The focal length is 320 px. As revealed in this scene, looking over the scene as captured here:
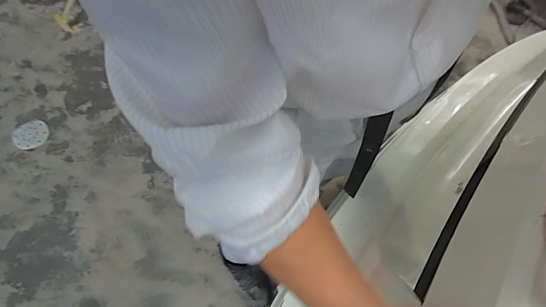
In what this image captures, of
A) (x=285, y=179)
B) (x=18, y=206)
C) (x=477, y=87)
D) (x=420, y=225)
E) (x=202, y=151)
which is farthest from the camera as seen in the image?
(x=18, y=206)

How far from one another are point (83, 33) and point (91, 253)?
1106mm

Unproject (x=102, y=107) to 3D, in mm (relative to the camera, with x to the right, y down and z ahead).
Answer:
(-798, -211, 1530)

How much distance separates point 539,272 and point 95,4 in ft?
1.281

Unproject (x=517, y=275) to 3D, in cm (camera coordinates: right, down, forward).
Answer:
(21.9, 11.0, 28.3)

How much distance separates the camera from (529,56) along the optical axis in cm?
81.2

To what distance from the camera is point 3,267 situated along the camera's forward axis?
3.940 ft

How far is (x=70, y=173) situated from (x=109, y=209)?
0.817 feet

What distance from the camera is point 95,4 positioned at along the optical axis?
191 millimetres

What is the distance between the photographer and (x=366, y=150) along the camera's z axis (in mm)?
557

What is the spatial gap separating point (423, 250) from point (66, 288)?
4.074 ft

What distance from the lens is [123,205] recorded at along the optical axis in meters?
1.293

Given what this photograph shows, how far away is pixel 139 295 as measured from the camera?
1.170 m

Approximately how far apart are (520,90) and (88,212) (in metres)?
1.443

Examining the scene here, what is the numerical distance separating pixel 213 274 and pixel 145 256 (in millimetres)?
278

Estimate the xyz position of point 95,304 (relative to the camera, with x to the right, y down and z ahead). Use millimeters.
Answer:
(-648, 552, 1145)

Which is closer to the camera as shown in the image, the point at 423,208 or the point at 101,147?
the point at 423,208

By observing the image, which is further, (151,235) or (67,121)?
(67,121)

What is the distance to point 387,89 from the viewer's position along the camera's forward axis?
320 millimetres

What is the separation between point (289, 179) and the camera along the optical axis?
0.256 metres

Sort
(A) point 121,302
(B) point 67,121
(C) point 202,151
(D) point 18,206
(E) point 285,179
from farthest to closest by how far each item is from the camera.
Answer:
(B) point 67,121 → (D) point 18,206 → (A) point 121,302 → (E) point 285,179 → (C) point 202,151

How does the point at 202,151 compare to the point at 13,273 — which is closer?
the point at 202,151

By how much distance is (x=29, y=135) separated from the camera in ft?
4.678
